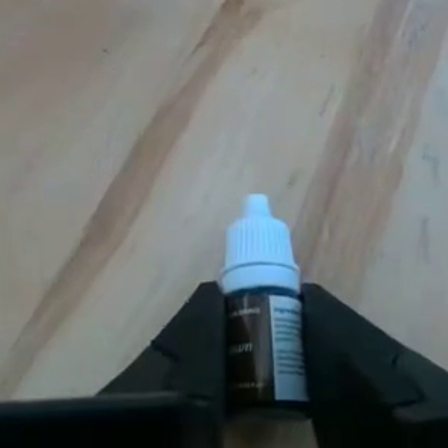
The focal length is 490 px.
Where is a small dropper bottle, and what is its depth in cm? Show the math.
Location: (262, 273)
Opposite edges: (226, 307), (300, 303)
Size in pixels = √((300 - 226)² + (307 - 303)²) = 74 px
Actual size ≈ 1.4 cm
Depth = focal length · actual size / size in pixels = 490 · 1.4 / 74 = 9.3 cm
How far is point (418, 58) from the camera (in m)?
0.13
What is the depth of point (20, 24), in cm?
13.3
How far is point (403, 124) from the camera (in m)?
0.12
